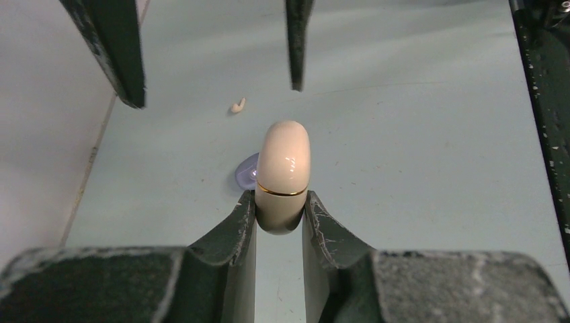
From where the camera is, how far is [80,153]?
55.2 cm

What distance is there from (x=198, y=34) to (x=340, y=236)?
61.2 centimetres

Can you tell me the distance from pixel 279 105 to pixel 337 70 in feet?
0.35

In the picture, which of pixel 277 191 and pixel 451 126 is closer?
pixel 277 191

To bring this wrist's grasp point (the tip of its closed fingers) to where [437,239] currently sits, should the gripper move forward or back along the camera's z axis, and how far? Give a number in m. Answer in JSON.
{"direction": "forward", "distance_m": 0.189}

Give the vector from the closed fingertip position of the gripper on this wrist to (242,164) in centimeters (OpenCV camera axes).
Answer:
(-6.5, -1.5, 28.1)

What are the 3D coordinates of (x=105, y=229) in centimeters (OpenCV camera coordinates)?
(-30.6, 11.4, 48.3)

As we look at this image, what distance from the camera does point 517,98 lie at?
369 millimetres

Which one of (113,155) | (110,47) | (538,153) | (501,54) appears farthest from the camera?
(113,155)

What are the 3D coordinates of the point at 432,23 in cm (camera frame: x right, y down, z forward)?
(22.5, -21.3, 44.4)

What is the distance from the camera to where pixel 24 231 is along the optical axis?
18.29 inches

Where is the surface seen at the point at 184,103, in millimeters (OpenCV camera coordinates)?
(-190, -107, 534)

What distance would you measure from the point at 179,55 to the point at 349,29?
0.34m

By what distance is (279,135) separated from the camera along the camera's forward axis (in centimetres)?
12.0

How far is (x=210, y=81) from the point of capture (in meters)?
0.54

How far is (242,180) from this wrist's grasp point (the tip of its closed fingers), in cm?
27.4

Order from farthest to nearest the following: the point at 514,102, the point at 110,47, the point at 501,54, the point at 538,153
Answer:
the point at 501,54 → the point at 514,102 → the point at 538,153 → the point at 110,47

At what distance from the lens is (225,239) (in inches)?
3.38

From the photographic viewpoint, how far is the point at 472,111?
38.0 centimetres

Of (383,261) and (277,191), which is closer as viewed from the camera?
(383,261)

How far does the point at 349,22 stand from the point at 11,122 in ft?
1.87

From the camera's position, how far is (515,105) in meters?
0.37

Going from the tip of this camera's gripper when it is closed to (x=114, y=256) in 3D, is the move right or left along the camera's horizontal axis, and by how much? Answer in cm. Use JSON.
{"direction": "left", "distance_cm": 1.9}

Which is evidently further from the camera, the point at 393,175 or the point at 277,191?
the point at 393,175

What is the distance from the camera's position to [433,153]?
0.38m

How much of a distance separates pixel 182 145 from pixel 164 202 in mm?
101

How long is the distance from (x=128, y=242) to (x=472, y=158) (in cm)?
51.4
